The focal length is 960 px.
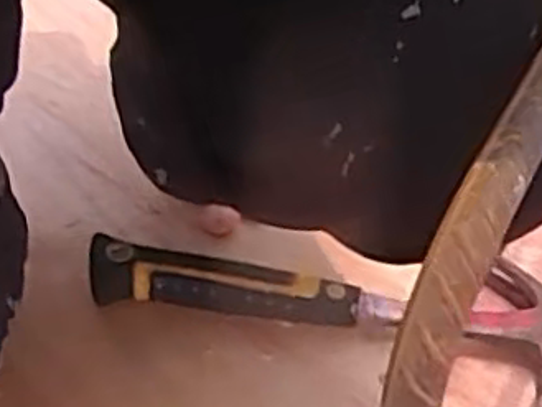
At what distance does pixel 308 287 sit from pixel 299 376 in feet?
0.160

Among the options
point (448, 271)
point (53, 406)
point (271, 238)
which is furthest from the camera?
point (271, 238)

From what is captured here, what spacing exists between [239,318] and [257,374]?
1.50 inches

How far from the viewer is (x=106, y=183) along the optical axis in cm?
63.4

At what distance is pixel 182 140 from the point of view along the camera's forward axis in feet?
1.699

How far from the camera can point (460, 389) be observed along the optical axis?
53.5 centimetres

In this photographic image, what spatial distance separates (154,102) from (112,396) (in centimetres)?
15.9

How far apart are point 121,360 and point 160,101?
0.144 m

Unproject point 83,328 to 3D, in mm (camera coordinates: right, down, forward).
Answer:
(-107, 71, 546)

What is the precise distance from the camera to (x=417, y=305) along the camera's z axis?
0.174 meters

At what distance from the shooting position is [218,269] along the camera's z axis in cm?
54.3

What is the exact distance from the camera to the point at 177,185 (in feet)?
1.797

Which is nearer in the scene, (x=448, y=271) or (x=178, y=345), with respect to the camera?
(x=448, y=271)

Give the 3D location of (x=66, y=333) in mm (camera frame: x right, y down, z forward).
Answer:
(-115, 73, 540)

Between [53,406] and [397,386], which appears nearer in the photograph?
[397,386]

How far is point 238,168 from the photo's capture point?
19.74 inches

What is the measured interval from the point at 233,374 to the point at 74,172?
185mm

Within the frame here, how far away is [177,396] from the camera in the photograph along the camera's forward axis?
0.521m

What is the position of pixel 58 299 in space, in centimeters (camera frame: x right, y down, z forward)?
(-12.3, 5.5, 55.7)

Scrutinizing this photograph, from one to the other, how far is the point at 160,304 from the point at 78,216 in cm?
9.0

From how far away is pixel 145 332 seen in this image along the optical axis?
1.808 ft

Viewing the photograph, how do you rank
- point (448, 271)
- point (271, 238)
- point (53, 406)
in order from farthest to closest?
point (271, 238) → point (53, 406) → point (448, 271)

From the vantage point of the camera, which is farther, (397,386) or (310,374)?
(310,374)
